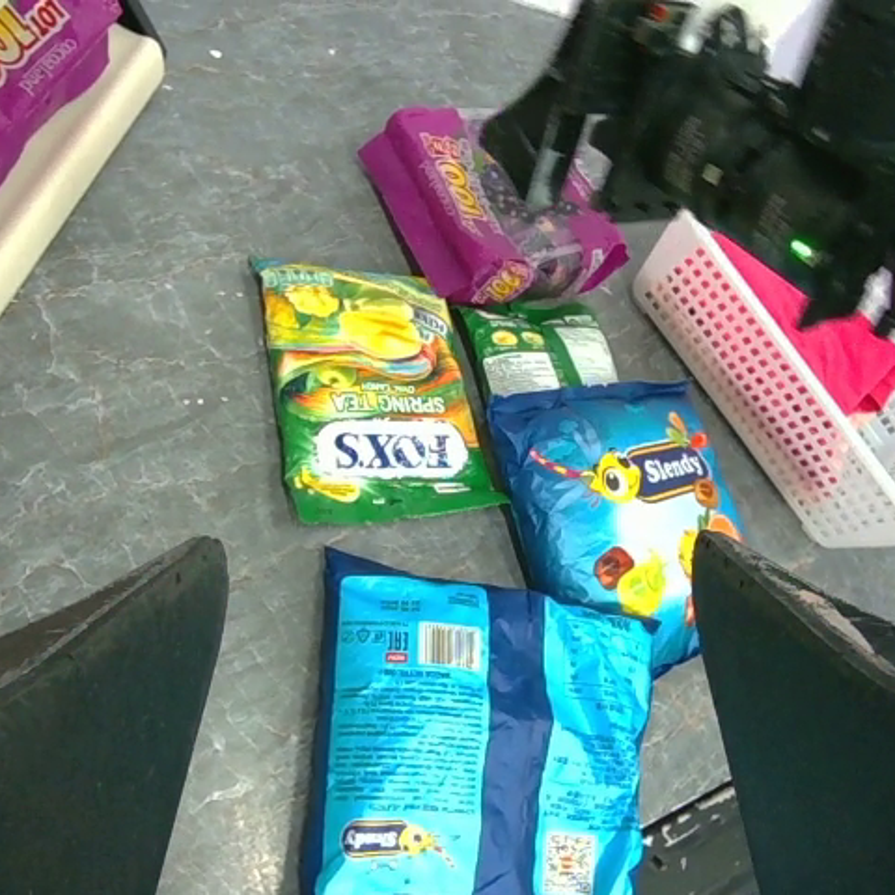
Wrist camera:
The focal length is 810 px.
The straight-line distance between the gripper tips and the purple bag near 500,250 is 16.1 inches.
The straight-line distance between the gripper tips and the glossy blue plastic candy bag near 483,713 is 10.4 inches.
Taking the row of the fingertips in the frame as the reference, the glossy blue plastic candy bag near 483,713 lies below it.
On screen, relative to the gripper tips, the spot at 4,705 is lower.
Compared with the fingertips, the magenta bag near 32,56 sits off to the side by 8.0 inches left.
